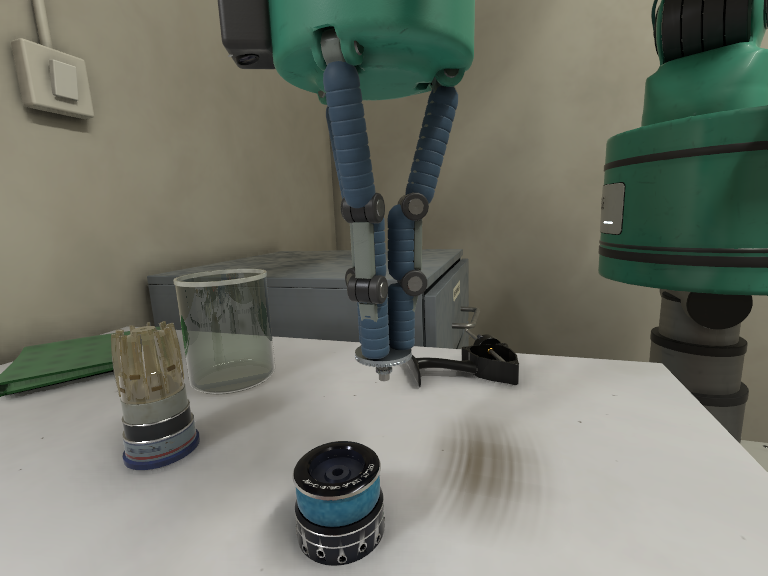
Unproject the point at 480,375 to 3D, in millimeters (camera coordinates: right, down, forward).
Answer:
(95, 86, 379)

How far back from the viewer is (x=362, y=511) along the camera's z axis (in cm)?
18.5

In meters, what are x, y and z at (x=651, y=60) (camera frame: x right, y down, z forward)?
(0.715, -0.608, 1.034)

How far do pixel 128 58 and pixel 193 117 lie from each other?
0.145 metres

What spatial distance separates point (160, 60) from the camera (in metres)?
0.703

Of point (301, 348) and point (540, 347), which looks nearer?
point (301, 348)

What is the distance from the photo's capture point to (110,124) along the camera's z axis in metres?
0.618

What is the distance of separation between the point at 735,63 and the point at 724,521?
701mm

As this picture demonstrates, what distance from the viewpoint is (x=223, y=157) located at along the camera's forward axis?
0.860 meters

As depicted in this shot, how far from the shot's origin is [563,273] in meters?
1.202

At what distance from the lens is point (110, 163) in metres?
0.619

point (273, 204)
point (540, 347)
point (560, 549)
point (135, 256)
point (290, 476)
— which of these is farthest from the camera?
point (540, 347)

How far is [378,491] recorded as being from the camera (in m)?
0.196

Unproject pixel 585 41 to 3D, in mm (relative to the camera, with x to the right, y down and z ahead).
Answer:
(558, -683, 1071)

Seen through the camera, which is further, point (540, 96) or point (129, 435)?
point (540, 96)

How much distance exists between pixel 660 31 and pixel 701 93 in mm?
137

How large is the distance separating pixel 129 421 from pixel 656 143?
0.756 metres

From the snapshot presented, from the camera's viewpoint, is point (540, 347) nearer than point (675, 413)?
No

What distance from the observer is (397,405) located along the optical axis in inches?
13.16

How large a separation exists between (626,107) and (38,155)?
1.304 m

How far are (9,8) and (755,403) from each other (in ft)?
5.902

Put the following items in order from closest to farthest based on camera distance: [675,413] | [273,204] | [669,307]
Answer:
[675,413], [669,307], [273,204]

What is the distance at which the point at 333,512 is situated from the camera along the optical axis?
0.180 metres
